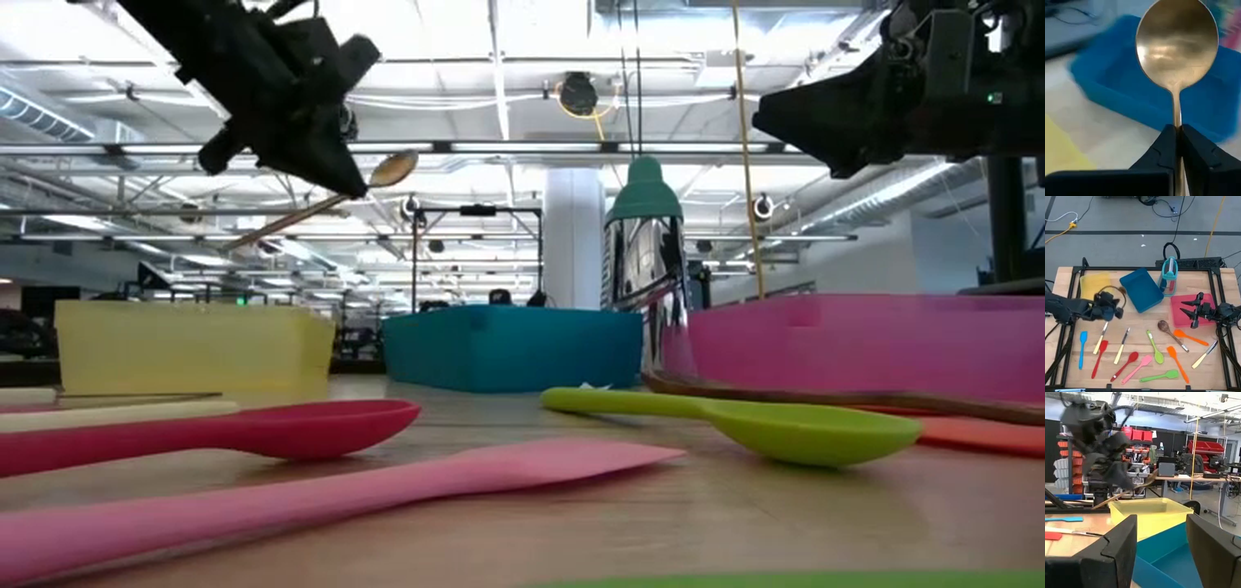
<question>Depth estimate for the slim wooden spoon at (1176, 46), please. (in inches)</question>
<answer>That's 4.5 inches.</answer>
<question>Please estimate how far the point at (1216, 150) lies from the point at (1067, 164). (in inches)</question>
<answer>approx 9.2 inches</answer>
<question>Which sits further from the lens, the point at (1113, 68) or the point at (1095, 90)?</question>
<answer>I'd go with the point at (1113, 68).</answer>
